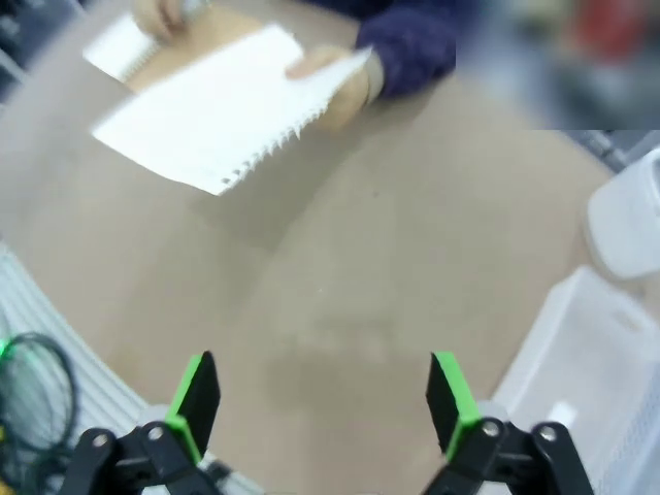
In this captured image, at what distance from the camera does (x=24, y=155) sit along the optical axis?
474mm

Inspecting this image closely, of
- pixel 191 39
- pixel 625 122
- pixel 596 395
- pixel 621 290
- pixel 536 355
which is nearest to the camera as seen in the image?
pixel 536 355

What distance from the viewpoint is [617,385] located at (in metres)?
0.361

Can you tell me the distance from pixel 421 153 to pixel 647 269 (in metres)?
0.327

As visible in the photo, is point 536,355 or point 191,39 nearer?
point 536,355

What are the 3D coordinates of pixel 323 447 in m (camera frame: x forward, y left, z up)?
(0.371, 0.008, -0.207)

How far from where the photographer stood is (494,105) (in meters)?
0.456

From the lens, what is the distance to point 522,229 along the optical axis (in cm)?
41.4

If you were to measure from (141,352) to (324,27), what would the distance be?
519 millimetres

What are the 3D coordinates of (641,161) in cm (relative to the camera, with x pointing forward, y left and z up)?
(30.2, -34.7, 10.6)

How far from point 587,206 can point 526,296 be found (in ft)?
0.534

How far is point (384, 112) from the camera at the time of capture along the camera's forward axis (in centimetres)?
45.5

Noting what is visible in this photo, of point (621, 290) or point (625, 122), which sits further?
point (625, 122)

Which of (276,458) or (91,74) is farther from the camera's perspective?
(91,74)

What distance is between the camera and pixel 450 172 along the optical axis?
0.434 meters

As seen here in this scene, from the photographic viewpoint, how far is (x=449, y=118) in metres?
0.452

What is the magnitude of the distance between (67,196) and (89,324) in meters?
0.195

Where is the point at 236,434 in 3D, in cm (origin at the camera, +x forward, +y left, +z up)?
(37.7, 10.5, -19.9)

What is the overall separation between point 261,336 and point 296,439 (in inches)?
4.77

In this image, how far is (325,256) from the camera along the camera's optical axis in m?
0.416

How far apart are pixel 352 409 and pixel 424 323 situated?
122 mm

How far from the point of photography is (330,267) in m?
0.413

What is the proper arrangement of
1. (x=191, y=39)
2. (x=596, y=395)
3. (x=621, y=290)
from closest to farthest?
(x=596, y=395) → (x=621, y=290) → (x=191, y=39)
